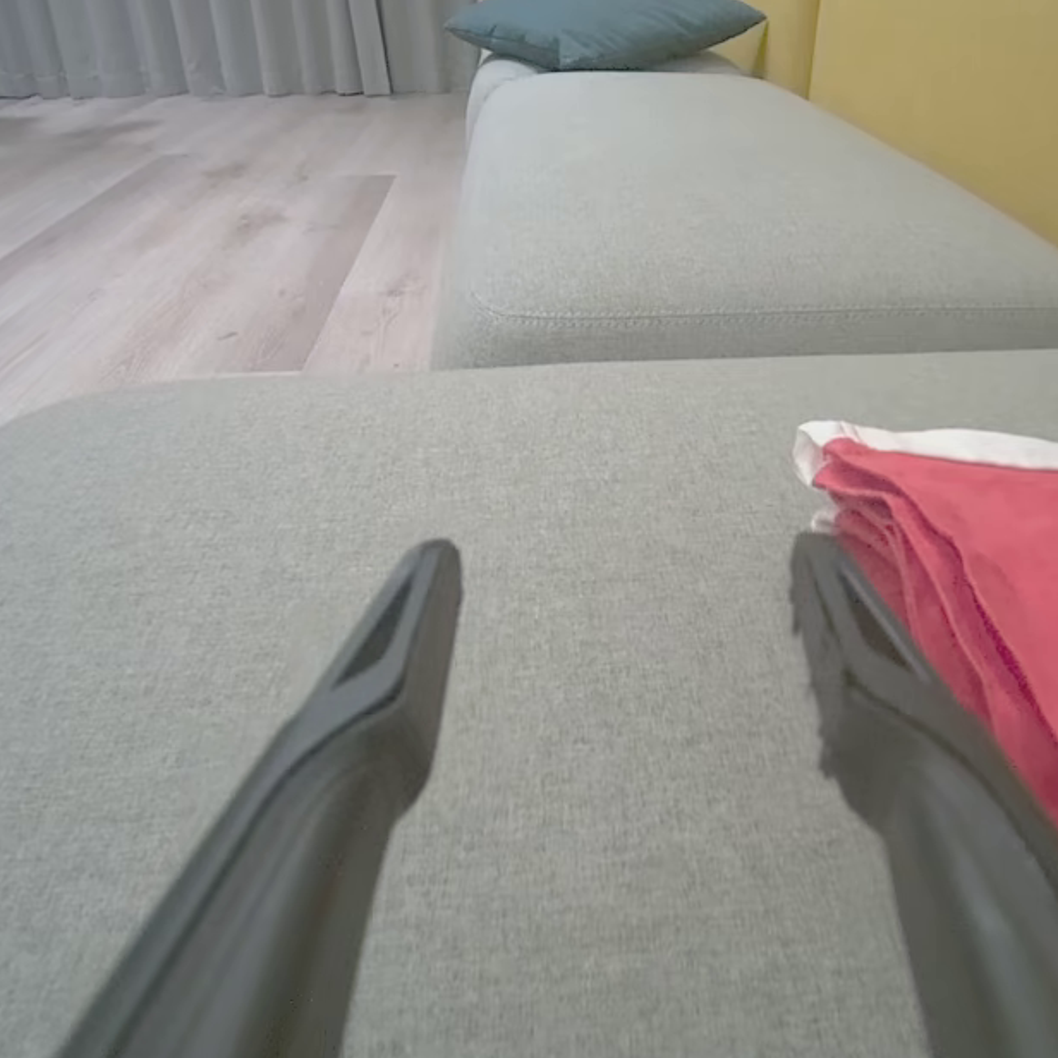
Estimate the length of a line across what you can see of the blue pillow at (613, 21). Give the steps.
Physical span ≈ 64.3 cm
Opposite edges: (449, 21), (760, 21)
Span in pixels = 760 - 449 = 311 px
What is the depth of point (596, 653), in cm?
26.3
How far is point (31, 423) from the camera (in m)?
0.43
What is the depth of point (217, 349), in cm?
133.2
